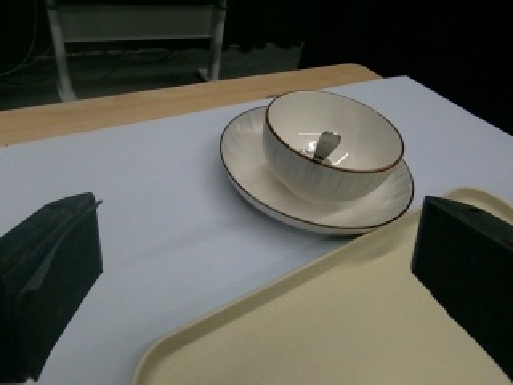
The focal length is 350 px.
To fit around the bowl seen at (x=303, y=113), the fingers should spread 11.5 centimeters.
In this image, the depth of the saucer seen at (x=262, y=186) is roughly 32.4 centimeters.
